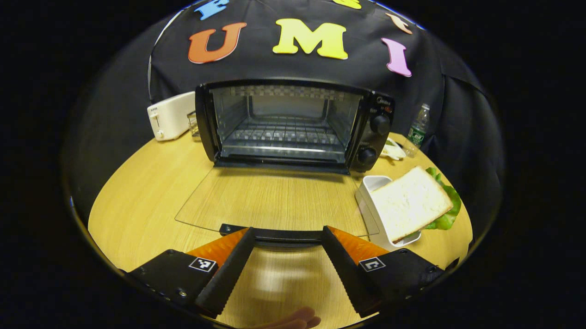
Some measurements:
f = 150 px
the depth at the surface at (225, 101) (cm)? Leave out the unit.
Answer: 23.1
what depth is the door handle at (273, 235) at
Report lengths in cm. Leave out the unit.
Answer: 14.2
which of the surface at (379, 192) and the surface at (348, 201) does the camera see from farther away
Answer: surface at (348, 201)
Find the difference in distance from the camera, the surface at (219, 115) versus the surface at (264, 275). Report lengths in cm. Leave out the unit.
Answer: 10.2
